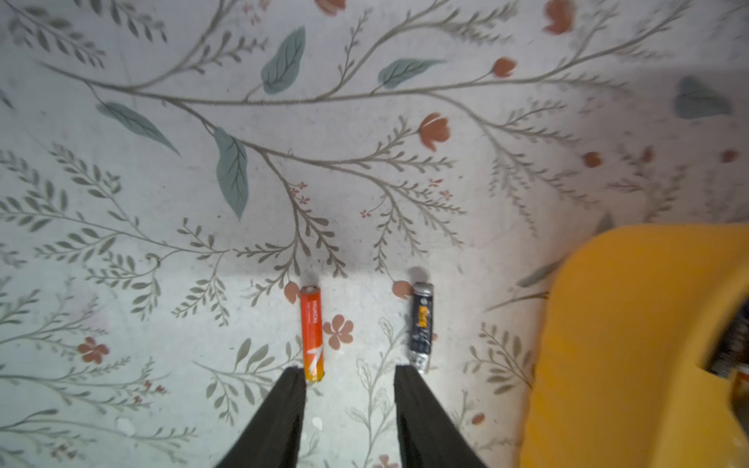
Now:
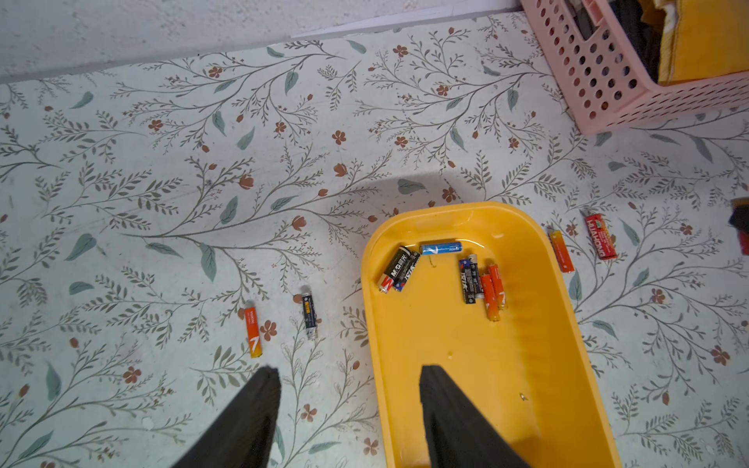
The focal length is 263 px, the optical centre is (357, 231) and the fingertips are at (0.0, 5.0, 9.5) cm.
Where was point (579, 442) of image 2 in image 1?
out of view
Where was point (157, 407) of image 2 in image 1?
[140, 407]
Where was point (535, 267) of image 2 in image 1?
out of view
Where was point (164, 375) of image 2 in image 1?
[149, 363]
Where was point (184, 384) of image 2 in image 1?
[185, 385]
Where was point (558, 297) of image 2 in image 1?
out of view
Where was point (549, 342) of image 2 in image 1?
out of view
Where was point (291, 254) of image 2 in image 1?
[406, 198]
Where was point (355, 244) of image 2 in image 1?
[539, 207]
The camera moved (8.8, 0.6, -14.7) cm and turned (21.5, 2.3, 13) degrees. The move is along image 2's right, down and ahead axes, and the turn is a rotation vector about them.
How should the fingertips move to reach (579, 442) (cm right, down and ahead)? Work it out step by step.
Same point in image 1: out of view, so can't triangulate
Estimated depth ≈ 20.5 cm
Right of the camera ≈ 17.5 cm
Down from the camera ≈ 15.5 cm
Offset = (right, down, depth) - fingertips = (17.5, 15.5, 20.5) - (0.0, 5.0, 9.5) = (17.5, 10.5, 11.0) cm
Between the fingers? no
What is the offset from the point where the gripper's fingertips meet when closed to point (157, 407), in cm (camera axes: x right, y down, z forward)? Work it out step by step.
Same point in image 1: (140, 407)
Lens distortion: small
Without the rotation = (140, 407) rotated by (-21.5, -2.3, -13) degrees = (83, 716)
Shift in y = 716 - 407 = 309 px
Pixels from centre = 716 - 231 = 485 px
Depth = (focal length * move down - pixels from centre * move ahead) / shift = (263 * 0.6 - 485 * (-14.7)) / 309 = (157.8 - (-7129.5)) / 309 = 7287.3 / 309 = 23.6 cm
Right of the camera ≈ -17.9 cm
Down from the camera ≈ 14.9 cm
Offset = (right, down, depth) - fingertips = (-17.9, 14.9, 23.6) - (0.0, 5.0, 9.5) = (-17.9, 9.9, 14.1) cm
Between the fingers? no
